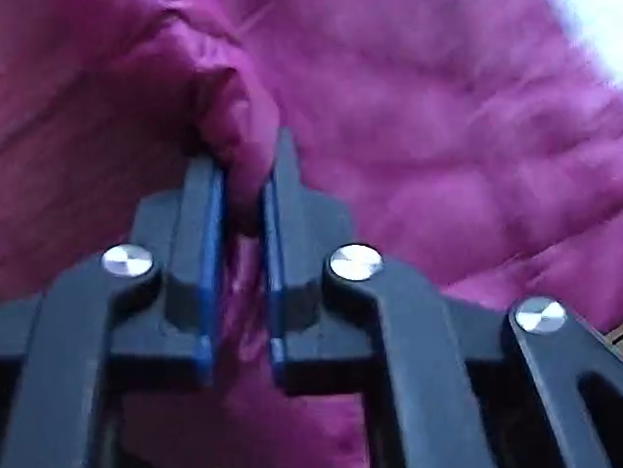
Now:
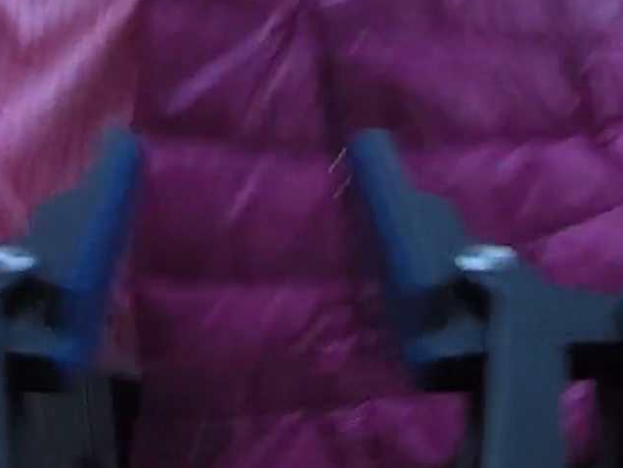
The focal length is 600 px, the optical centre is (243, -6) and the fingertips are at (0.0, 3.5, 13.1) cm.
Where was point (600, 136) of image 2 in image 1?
[468, 91]
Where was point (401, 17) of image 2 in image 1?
out of view
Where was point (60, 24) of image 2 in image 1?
out of view
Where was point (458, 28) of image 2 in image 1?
out of view
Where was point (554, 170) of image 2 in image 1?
[421, 109]
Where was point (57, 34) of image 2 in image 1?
out of view
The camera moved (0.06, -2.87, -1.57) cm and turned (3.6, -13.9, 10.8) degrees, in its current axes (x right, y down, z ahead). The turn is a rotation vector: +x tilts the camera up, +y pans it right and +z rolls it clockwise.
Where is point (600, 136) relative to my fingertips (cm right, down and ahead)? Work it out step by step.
In image 1: (468, 91)
Lens distortion: too large to triangulate
Estimated depth ~ 21.7 cm
Right of the camera ~ 15.1 cm
Down from the camera ~ 6.0 cm
Offset = (right, down, depth) - fingertips = (15.1, 6.0, 21.7) - (0.0, 3.5, 13.1) = (15.1, 2.5, 8.6) cm
Is that point where the fingertips would close? no
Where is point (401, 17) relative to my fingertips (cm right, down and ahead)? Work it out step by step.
In image 1: out of view, so can't triangulate
Estimated depth ~ 21.0 cm
Right of the camera ~ 5.7 cm
Down from the camera ~ 0.8 cm
Offset = (right, down, depth) - fingertips = (5.7, 0.8, 21.0) - (0.0, 3.5, 13.1) = (5.7, -2.7, 7.9) cm
Is that point where the fingertips would close? no
